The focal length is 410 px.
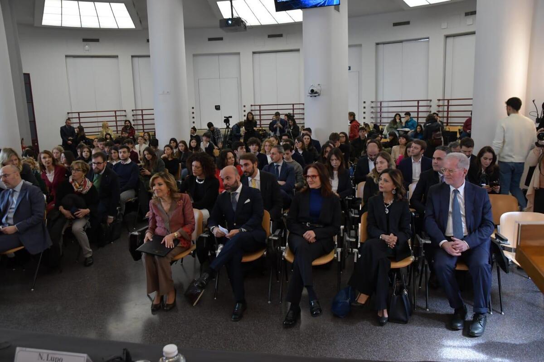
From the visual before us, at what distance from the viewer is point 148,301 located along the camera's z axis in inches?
154

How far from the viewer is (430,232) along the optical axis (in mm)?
3559

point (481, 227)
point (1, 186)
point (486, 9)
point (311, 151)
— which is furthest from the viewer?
point (311, 151)

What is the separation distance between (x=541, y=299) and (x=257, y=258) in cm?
258

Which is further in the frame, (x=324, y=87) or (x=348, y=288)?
(x=324, y=87)

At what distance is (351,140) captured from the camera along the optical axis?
10.5 m

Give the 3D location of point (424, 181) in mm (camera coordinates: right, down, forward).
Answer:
(1643, 0, 4438)

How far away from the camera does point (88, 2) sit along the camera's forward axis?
1393cm

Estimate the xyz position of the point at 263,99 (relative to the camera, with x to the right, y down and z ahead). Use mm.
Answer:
(-330, -3209, 16203)

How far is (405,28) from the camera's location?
545 inches

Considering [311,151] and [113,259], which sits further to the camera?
[311,151]

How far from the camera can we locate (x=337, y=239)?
400cm

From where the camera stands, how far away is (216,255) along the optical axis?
3.85 meters

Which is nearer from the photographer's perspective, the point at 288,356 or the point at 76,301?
the point at 288,356

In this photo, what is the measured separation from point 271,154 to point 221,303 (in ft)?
7.53

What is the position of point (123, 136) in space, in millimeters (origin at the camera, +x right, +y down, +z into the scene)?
(-4134, -1233, 11438)

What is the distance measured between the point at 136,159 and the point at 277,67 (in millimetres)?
9150

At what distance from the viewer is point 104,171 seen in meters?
5.47

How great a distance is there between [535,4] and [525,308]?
16.4ft

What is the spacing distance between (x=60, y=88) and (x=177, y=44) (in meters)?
7.66

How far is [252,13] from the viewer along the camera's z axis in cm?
1478

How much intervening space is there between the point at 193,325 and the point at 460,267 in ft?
7.48

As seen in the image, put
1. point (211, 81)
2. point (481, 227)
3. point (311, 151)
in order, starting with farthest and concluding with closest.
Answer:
point (211, 81), point (311, 151), point (481, 227)
